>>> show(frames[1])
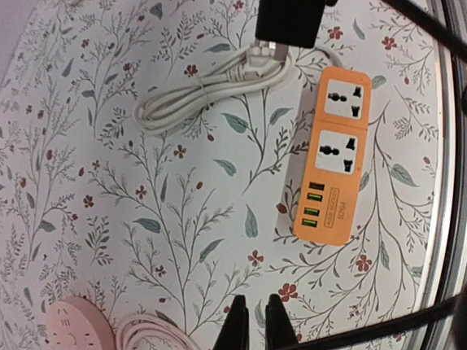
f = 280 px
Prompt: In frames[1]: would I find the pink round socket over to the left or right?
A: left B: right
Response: A

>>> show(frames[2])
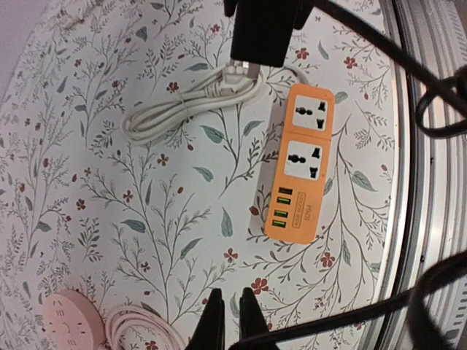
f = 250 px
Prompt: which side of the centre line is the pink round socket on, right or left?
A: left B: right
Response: A

